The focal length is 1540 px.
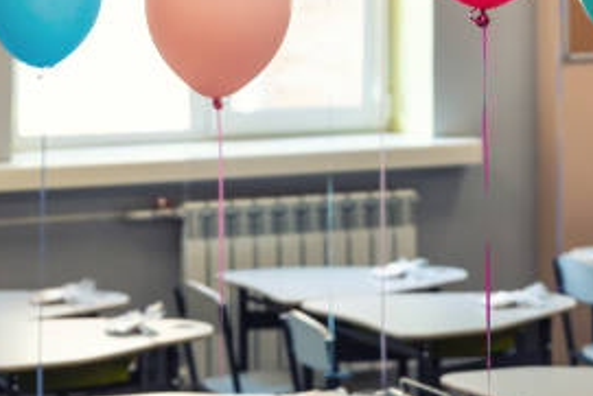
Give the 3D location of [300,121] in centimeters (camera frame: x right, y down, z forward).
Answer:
(2, -37, 746)

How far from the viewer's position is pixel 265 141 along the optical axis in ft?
24.1

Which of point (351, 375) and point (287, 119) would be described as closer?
point (351, 375)

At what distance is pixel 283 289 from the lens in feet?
20.0

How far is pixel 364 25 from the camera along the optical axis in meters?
7.55

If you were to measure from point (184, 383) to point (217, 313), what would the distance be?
0.75 metres

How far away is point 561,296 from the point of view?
5929mm

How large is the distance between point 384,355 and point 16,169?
80.7 inches

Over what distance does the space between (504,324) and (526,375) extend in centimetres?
62

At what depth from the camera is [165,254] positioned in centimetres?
693

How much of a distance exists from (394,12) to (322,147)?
943mm

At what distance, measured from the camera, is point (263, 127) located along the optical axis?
7398 mm

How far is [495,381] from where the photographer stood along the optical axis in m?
4.79

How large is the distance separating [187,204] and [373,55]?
1377 mm

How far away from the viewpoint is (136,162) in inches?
262

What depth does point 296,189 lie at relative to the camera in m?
7.12

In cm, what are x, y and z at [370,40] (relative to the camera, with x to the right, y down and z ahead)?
(37, -78, 757)

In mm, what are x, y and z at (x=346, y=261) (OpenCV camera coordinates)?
(232, 292, 7122)

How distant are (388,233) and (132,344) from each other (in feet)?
7.18

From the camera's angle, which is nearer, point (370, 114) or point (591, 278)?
point (591, 278)

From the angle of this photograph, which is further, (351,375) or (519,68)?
(519,68)
